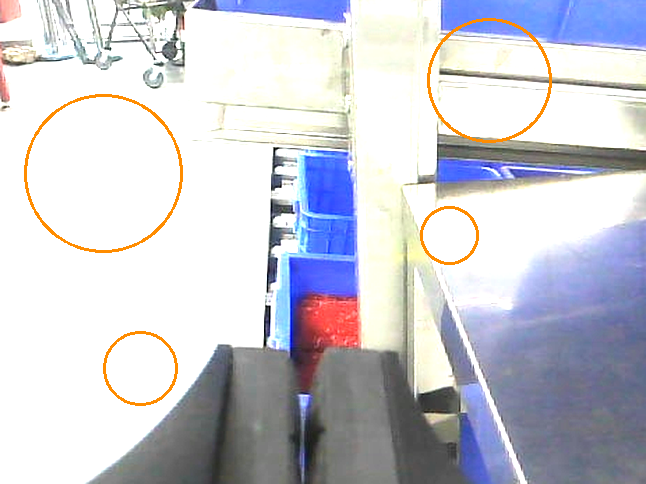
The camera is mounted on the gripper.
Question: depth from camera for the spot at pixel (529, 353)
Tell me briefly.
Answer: 35.5 cm or so.

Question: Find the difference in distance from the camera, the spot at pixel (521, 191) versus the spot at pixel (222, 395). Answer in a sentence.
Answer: The spot at pixel (521, 191) is farther by 43.1 cm.

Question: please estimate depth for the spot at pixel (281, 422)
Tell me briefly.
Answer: Close to 9.6 cm.

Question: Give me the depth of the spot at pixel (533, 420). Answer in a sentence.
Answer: The spot at pixel (533, 420) sits about 30.8 cm away.

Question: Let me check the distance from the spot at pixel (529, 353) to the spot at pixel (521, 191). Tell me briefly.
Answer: roughly 20.5 cm

